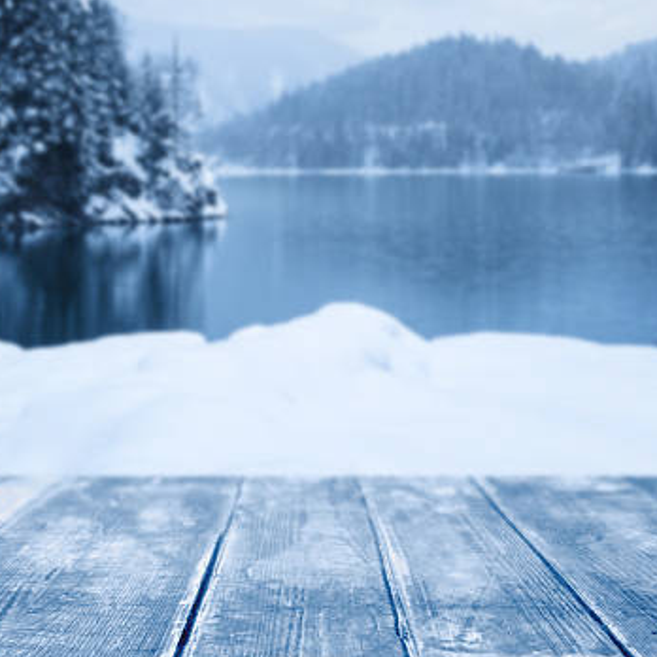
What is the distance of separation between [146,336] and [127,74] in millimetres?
57506

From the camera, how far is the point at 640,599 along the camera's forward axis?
1697 millimetres

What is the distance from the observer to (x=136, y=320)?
78.2 ft

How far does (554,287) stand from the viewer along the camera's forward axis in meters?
30.3

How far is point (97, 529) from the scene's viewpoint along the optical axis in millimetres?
2088

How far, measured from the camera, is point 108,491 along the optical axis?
246 centimetres

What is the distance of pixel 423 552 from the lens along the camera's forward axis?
1.95 metres

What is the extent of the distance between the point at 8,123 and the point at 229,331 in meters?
33.4

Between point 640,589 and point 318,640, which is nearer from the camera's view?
point 318,640

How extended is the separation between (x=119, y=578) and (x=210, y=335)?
71.6 ft

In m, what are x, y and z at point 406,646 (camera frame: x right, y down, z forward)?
(0.14, 0.58, 1.48)

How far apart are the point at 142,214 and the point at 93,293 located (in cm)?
3130

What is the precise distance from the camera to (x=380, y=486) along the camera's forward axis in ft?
8.40

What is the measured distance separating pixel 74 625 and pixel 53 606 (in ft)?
0.36

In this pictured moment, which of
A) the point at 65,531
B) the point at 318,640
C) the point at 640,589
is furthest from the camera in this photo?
the point at 65,531

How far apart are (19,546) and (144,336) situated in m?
8.25

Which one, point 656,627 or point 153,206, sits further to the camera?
point 153,206

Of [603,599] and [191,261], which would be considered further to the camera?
[191,261]

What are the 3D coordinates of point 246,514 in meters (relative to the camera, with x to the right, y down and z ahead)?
(-0.24, 0.53, 2.26)

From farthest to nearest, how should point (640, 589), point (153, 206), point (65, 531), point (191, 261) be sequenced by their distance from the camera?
point (153, 206) > point (191, 261) > point (65, 531) > point (640, 589)

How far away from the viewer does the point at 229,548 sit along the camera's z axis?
198 centimetres

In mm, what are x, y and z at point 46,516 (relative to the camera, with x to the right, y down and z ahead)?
(-801, 526, 2190)

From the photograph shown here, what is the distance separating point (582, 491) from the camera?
8.24ft
